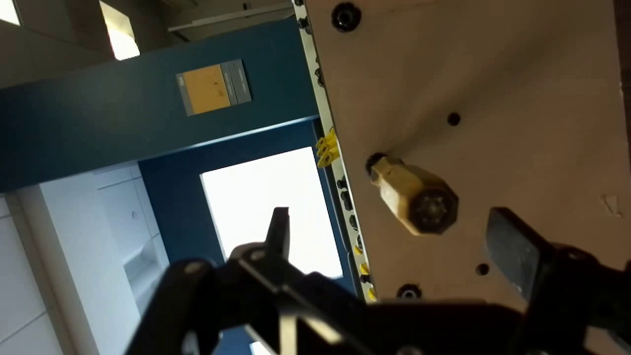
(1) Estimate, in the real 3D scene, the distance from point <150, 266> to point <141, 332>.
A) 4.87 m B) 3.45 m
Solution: B
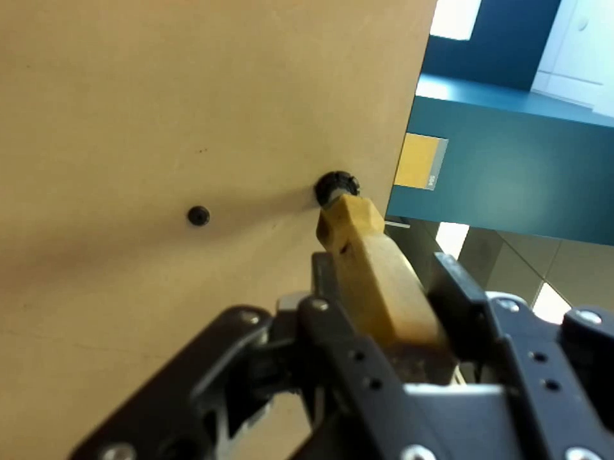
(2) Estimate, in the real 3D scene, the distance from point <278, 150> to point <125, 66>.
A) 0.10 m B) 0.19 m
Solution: A
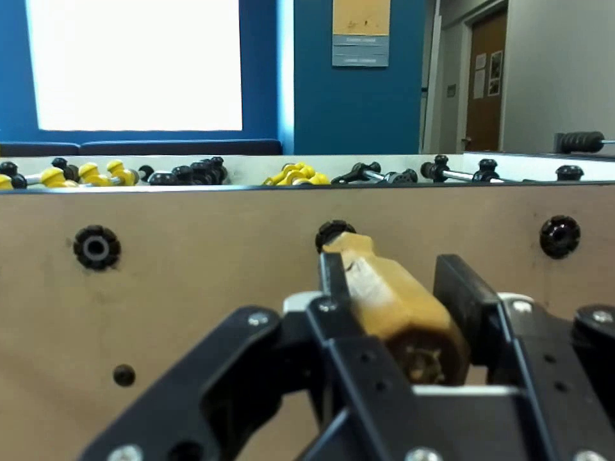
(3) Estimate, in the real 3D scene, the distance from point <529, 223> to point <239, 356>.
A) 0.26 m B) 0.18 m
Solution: A
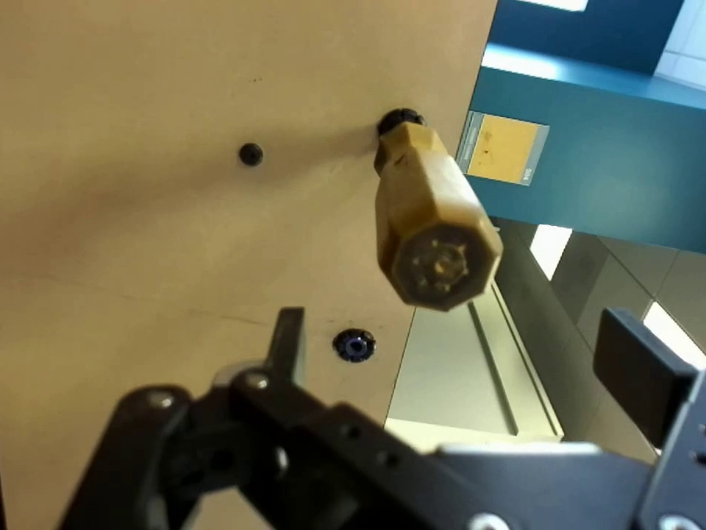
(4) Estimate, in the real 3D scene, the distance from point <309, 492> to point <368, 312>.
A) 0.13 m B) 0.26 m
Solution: B
